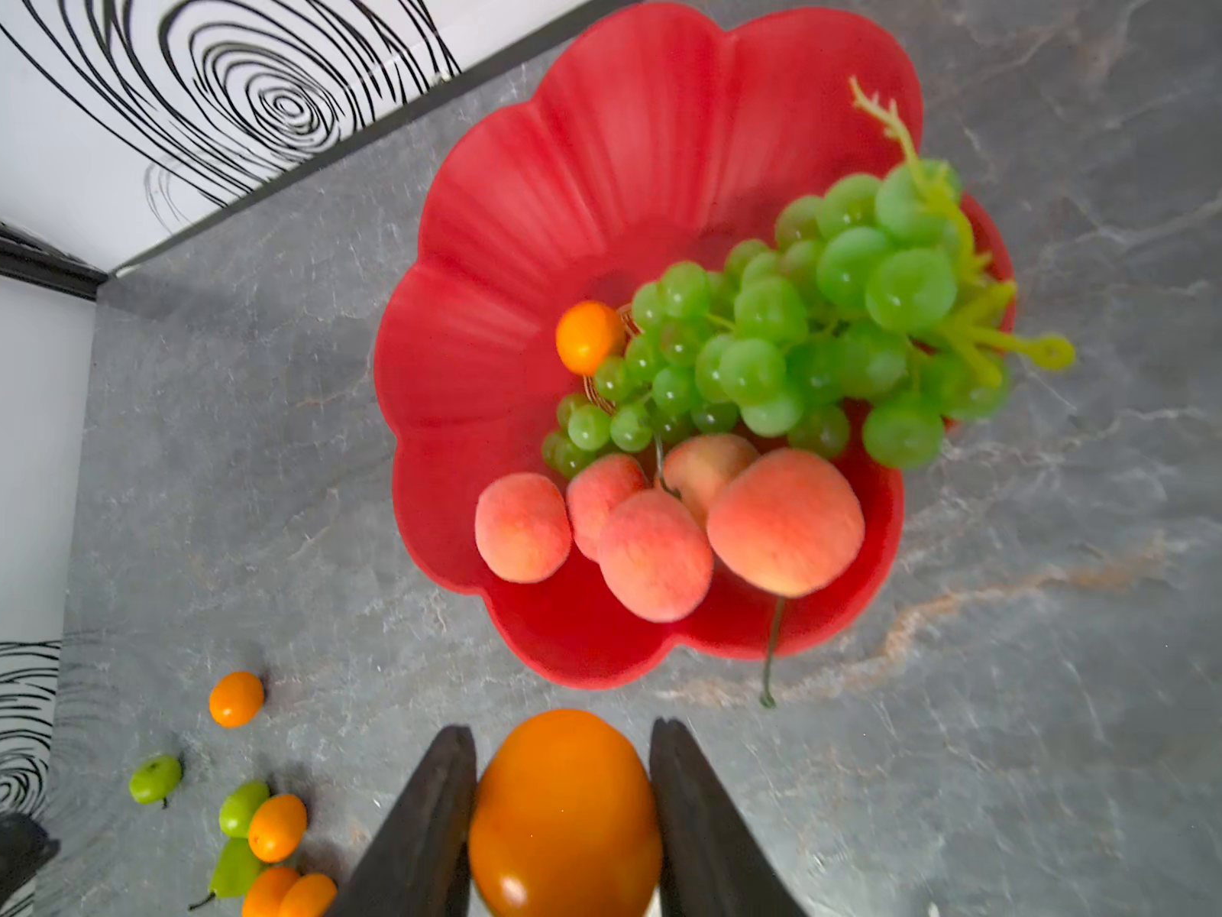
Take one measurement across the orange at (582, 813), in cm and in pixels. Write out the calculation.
True size ≈ 2.8 cm
Edges: (474, 813), (656, 813)
Apparent size = 656 - 474 = 182 px
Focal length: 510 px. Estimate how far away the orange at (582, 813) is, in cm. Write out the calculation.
Depth = focal length · true size / apparent size = 510 · 2.8 / 182 = 7.8 cm
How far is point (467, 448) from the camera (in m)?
0.268
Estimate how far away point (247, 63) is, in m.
0.373
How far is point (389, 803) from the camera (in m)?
0.302
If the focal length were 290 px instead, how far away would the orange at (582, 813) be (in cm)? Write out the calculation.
Depth = focal length · true size / apparent size = 290 · 2.8 / 182 = 4.5 cm
